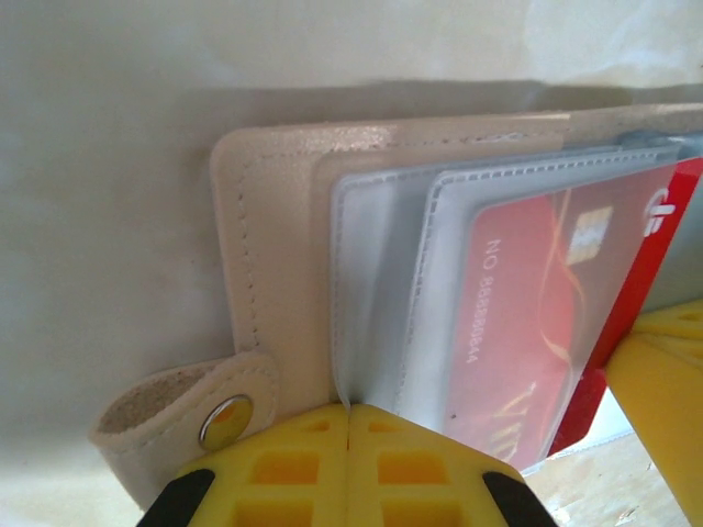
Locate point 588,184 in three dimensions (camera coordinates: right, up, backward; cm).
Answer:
(4.3, 1.4, -7.5)

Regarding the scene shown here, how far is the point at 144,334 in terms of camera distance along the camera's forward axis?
0.071 meters

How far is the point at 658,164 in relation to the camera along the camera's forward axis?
78 millimetres

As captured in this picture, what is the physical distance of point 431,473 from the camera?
71mm

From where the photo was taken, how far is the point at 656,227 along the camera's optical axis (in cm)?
8.7

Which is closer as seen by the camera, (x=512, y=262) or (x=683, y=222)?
(x=512, y=262)

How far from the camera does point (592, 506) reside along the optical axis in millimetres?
184

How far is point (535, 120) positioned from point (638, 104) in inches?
1.11

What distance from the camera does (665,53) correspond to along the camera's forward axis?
0.080 meters

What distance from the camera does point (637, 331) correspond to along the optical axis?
10.5 centimetres

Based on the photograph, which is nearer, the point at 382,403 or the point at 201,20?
the point at 201,20

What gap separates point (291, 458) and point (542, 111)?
7.4cm

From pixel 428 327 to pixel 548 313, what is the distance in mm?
28

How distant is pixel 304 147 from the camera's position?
0.200ft

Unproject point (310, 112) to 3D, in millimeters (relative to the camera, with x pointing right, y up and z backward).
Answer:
(-5, 23, -63)

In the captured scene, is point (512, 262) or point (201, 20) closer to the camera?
point (201, 20)

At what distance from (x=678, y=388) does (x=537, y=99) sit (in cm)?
6.7

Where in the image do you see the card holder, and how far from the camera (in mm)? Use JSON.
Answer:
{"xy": [275, 242], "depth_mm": 66}
